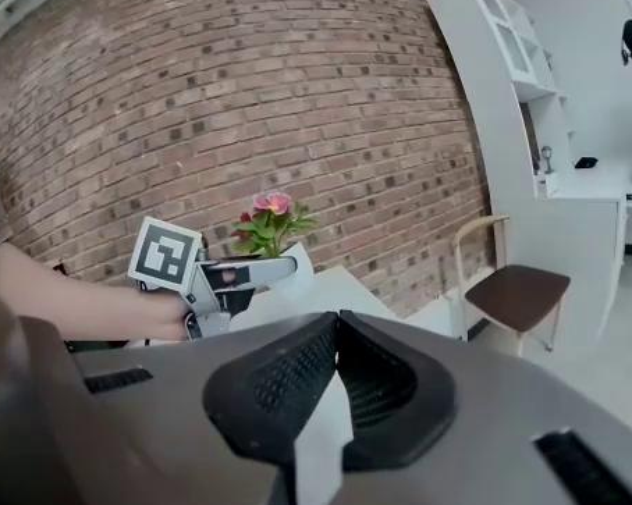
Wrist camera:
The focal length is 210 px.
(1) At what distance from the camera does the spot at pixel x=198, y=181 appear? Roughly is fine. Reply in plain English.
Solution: It's roughly 620mm from the lens.
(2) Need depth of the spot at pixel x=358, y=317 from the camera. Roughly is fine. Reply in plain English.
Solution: About 104mm from the camera.
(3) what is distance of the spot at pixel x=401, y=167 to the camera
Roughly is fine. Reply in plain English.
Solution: Looks like 751mm.
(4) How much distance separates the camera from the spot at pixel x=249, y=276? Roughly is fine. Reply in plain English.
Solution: The spot at pixel x=249, y=276 sits about 249mm away.
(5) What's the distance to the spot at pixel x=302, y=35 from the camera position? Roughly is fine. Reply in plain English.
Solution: Roughly 547mm.
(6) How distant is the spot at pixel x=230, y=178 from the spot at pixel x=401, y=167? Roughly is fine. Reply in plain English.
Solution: About 645mm.
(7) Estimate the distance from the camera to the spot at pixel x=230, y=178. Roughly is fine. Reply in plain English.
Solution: It's 638mm away.
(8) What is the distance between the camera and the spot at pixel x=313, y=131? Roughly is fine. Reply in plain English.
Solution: Depth: 653mm.
